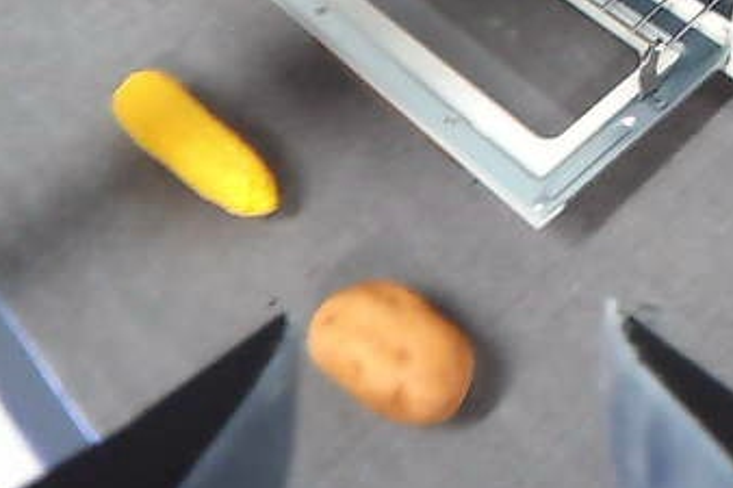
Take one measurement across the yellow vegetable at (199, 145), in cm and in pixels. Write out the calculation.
Real size ≈ 4.1 cm
Edges: (174, 174), (220, 122)
Size in the image = √((220 - 174)² + (174 - 122)²) = 69 px
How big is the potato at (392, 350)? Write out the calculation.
Real size ≈ 8.7 cm
Edges: (328, 300), (461, 404)
Size in the image = √((461 - 328)² + (404 - 300)²) = 169 px
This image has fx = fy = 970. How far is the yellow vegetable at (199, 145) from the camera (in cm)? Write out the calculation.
Depth = focal length · real size / size in the image = 970 · 4.1 / 69 = 57.6 cm
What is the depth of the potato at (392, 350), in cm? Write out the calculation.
Depth = focal length · real size / size in the image = 970 · 8.7 / 169 = 49.9 cm
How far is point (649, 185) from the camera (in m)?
0.580
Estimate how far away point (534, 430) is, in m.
0.513
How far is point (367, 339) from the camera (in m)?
0.491
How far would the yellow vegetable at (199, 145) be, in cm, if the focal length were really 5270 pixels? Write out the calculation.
Depth = focal length · real size / size in the image = 5270 · 4.1 / 69 = 313.1 cm
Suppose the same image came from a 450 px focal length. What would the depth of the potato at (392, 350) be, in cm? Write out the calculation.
Depth = focal length · real size / size in the image = 450 · 8.7 / 169 = 23.2 cm
